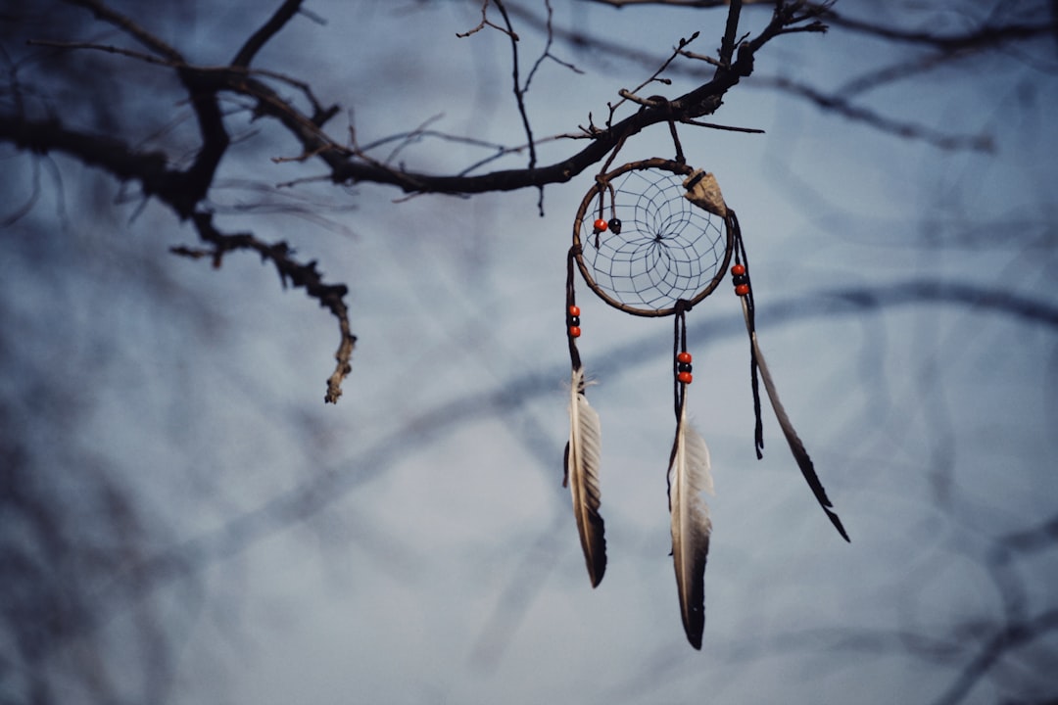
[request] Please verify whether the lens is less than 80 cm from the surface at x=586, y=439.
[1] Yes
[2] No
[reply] [1]
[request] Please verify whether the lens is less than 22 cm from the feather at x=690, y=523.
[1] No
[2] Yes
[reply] [1]
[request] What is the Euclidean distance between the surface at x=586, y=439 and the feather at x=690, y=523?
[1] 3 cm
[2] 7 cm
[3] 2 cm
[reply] [2]
